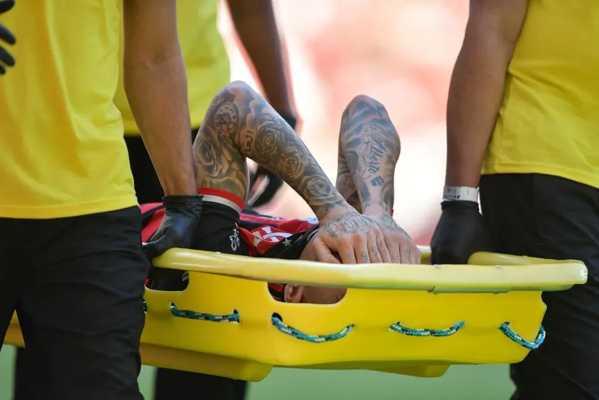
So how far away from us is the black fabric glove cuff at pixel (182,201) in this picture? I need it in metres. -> Seen from the camera, the black fabric glove cuff at pixel (182,201) lies at a depth of 2.11 m.
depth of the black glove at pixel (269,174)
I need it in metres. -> The photo places the black glove at pixel (269,174) at a depth of 2.65 m.
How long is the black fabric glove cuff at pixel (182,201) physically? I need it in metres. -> In real life, the black fabric glove cuff at pixel (182,201) is about 0.07 m long.
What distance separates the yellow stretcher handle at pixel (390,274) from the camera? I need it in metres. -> The distance from the camera to the yellow stretcher handle at pixel (390,274) is 1.79 m.
